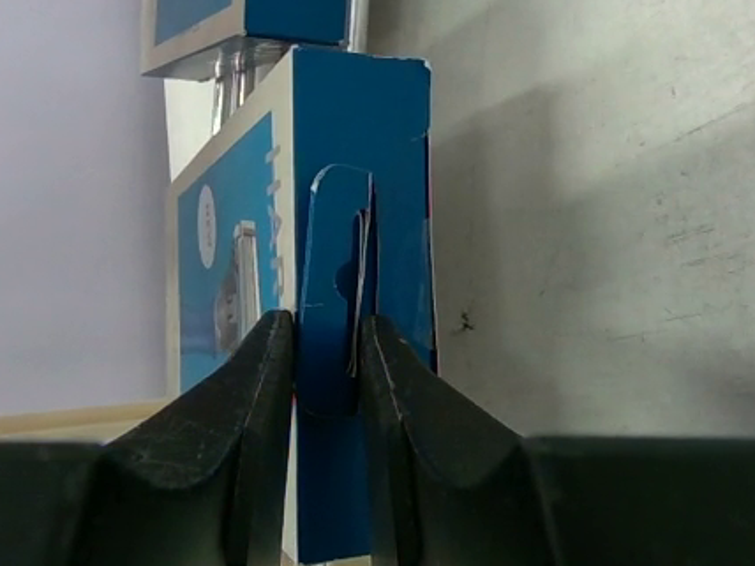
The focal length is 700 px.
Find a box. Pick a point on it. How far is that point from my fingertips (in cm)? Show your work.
Where the fingertips would meet: at (316, 321), depth ≈ 14.9 cm
Box: at (300, 210), depth ≈ 14.7 cm
Forward = object depth − fingertip depth = 14.7 − 14.9 = -0.2 cm
Right of the fingertips ≈ -0.3 cm
Down from the fingertips ≈ -2.4 cm
Distance = √(forward² + right² + down²) = √((-0.2)² + (-0.3)² + (-2.4)²) = 2.4 cm
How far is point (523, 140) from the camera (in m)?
0.190
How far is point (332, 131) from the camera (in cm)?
14.9
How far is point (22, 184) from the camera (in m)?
0.603
